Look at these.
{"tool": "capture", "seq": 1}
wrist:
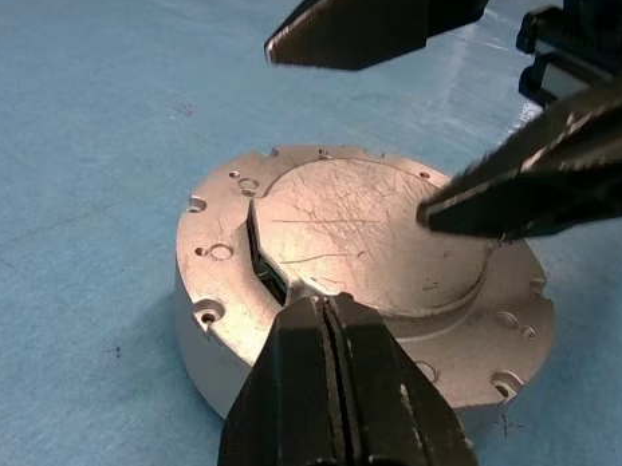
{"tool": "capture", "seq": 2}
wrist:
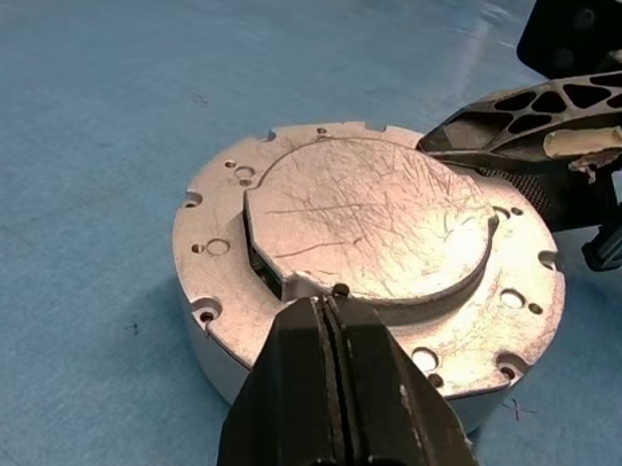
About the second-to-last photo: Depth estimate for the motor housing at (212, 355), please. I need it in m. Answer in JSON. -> {"result_m": 0.104}
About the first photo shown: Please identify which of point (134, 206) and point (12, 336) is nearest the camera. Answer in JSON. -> {"result": "point (12, 336)"}
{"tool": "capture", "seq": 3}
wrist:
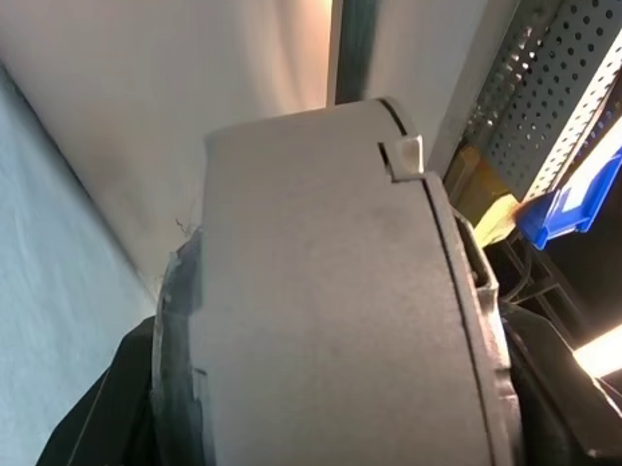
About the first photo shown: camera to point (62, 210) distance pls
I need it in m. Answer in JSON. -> {"result_m": 0.168}
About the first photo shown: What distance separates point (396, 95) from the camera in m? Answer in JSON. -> {"result_m": 0.318}
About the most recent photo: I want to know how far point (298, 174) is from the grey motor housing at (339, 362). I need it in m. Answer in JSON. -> {"result_m": 0.028}
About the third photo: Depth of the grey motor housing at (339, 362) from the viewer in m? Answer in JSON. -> {"result_m": 0.064}
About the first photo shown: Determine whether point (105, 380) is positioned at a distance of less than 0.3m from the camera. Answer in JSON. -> {"result": true}
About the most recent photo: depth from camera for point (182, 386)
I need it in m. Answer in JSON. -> {"result_m": 0.067}
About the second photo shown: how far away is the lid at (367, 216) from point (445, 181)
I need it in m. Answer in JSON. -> {"result_m": 0.026}
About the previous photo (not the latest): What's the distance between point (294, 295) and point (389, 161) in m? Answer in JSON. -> {"result_m": 0.051}
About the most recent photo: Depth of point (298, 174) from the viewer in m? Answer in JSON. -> {"result_m": 0.077}
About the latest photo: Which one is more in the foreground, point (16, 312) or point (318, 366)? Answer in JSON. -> {"result": "point (318, 366)"}
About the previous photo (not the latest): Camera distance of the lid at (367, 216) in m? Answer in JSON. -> {"result_m": 0.126}
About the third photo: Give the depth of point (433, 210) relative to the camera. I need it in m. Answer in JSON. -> {"result_m": 0.072}
